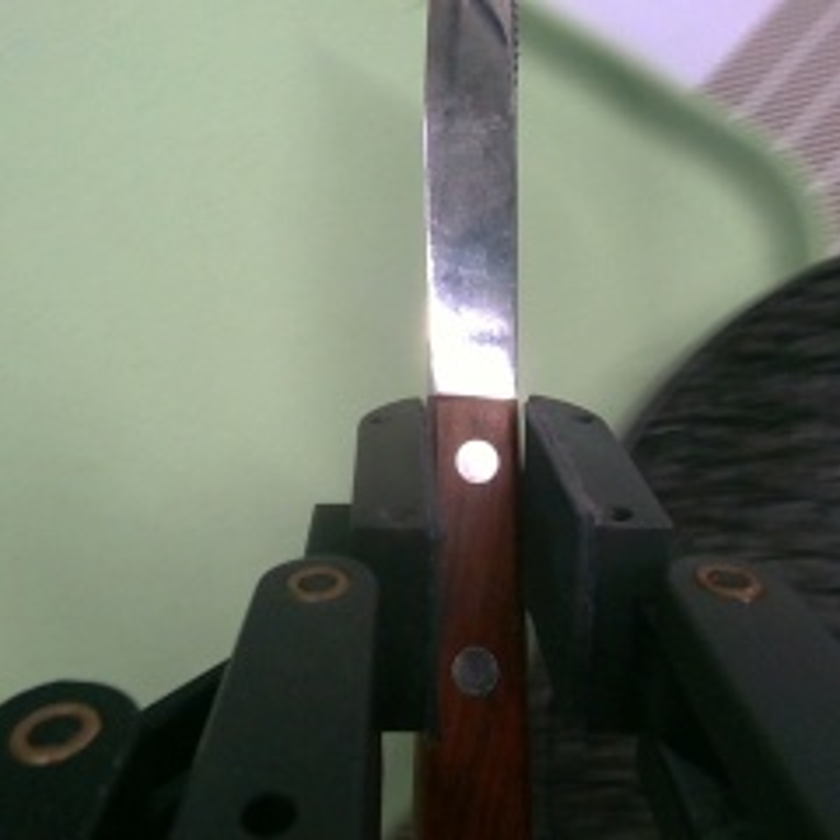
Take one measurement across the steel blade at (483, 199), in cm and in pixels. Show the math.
True span ≈ 1.1 cm
Endpoints: (428, 199), (516, 199)
Apparent span = 516 − 428 = 88 px
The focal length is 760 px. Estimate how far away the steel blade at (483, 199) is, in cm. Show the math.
Depth = focal length × true span ÷ apparent span = 760 × 1.1 ÷ 88 = 9.5 cm
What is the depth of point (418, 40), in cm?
19.1
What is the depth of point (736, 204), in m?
0.171
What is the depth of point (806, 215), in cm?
16.4
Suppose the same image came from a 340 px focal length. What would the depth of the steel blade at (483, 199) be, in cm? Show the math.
Depth = focal length × true span ÷ apparent span = 340 × 1.1 ÷ 88 = 4.3 cm
